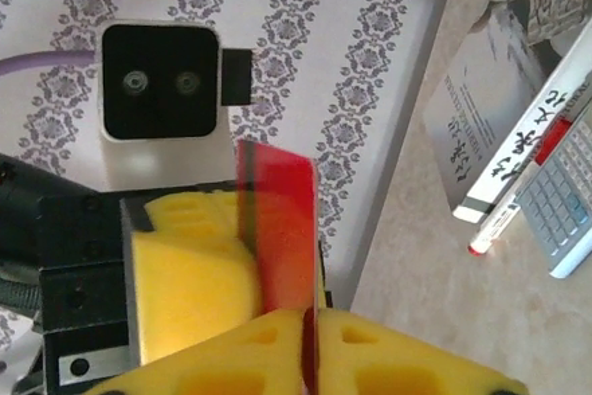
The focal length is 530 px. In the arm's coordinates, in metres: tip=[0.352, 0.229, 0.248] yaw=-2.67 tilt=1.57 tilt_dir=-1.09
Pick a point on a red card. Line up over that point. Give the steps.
Red card: pixel (282, 226)
Spot straight below the gripper: right of the picture
Error right in the picture ≈ 0.010 m (measured parallel to the ground, though from here the point appears left of the landing spot)
Error up in the picture ≈ 0.016 m
Picture right, in the arm's axes = (cos(yaw), sin(yaw)) = (cos(-2.67), sin(-2.67)) = (-0.891, -0.454)
Picture up, in the arm's axes = (-sin(yaw), cos(yaw)) = (0.454, -0.891)
Move = error right × picture right + error up × picture up = 0.010 × (-0.891, -0.454) + 0.016 × (0.454, -0.891) = (-0.002, -0.019) m
Goal = tip + move = (0.352, 0.229) + (-0.002, -0.019) = (0.350, 0.210) m
Distance to move = √((-0.002)² + (-0.019)²) = 0.019 m
Lined up to begin with (within 0.02 m)? 0.019 < 0.02, so yes
